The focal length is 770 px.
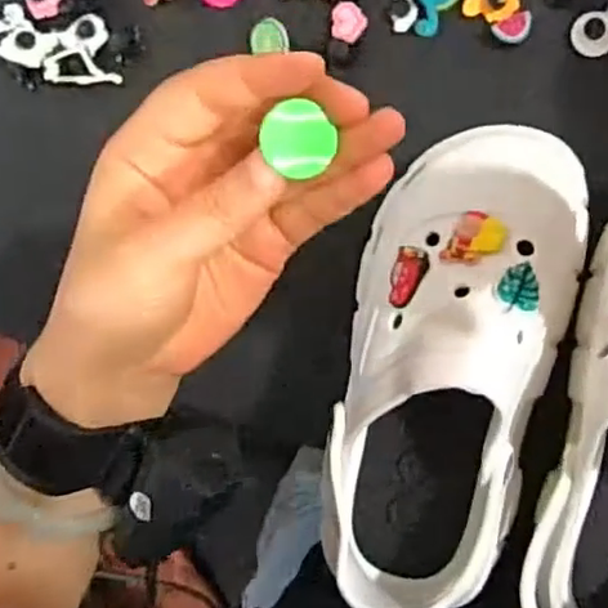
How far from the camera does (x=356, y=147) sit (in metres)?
0.24

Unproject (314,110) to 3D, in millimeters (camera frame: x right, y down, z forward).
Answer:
(4, -59, 233)

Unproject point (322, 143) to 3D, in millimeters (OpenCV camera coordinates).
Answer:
(6, -49, 237)

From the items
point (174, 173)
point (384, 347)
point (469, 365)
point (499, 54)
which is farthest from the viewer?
point (499, 54)

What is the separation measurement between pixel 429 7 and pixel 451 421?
9.45 inches

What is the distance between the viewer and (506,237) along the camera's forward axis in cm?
34.3

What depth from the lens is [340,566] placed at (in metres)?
0.35

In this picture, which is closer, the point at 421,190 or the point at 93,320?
the point at 93,320

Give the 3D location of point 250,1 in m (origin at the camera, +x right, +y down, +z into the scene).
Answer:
(-0.032, -0.185, 0.475)

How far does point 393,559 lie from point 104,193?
225 millimetres

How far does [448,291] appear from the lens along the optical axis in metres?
0.34

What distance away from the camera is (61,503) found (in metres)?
0.33

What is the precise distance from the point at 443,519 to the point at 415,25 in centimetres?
27.9

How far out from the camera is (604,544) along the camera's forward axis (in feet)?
1.15

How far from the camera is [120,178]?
26.3 cm

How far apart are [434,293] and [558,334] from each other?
83 millimetres

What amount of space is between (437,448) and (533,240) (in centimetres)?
11.5

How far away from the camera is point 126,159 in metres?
0.26

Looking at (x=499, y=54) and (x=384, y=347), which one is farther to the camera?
(x=499, y=54)

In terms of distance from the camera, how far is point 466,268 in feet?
1.11

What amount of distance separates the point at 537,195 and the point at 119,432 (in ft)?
0.68

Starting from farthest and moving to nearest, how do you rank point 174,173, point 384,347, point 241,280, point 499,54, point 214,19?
point 214,19 > point 499,54 > point 384,347 > point 241,280 > point 174,173

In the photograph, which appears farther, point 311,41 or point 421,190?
point 311,41
